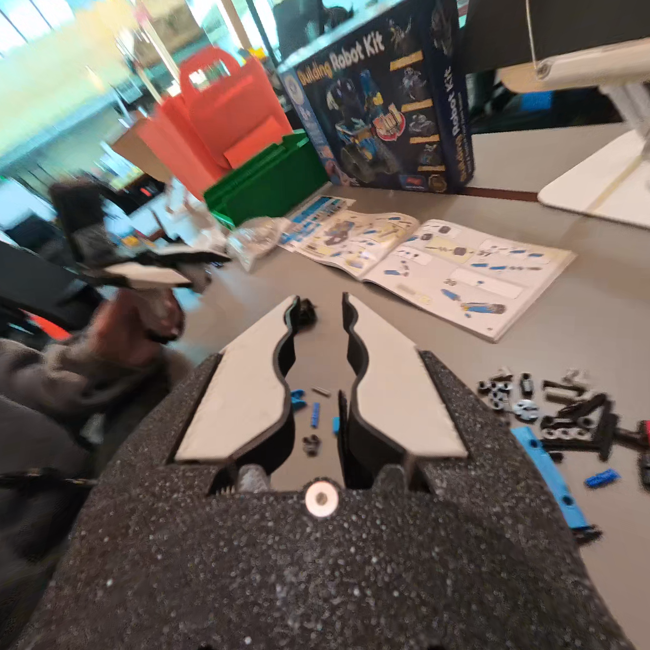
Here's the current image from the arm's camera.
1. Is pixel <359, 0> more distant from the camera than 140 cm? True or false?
True
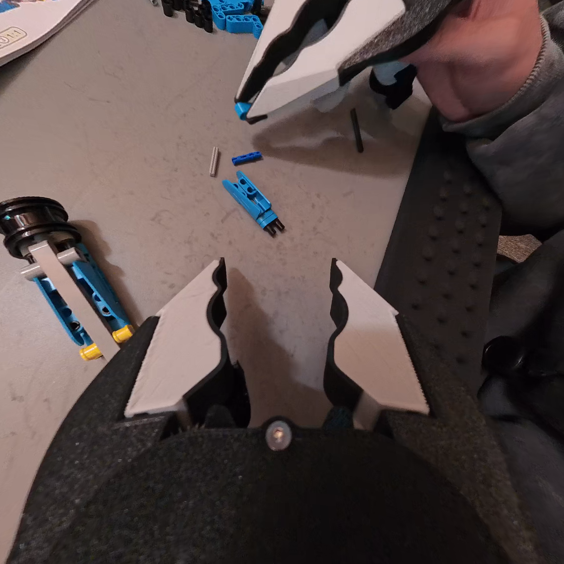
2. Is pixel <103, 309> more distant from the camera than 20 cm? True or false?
False
